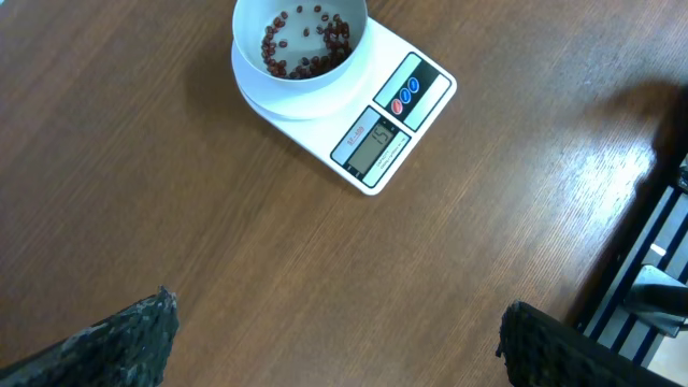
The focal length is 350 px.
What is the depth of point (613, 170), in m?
0.354
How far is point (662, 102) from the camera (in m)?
0.361
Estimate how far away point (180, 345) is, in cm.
35.3
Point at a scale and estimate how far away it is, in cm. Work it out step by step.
Location: (359, 122)
Opposite edges: (291, 139), (377, 23)
Apparent size = √((377 − 291)² + (139 − 23)²) = 144 px
Actual size ≈ 15.4 cm
Distance from the camera = focal length × actual size / apparent size = 350 × 15.4 / 144 = 37.4 cm
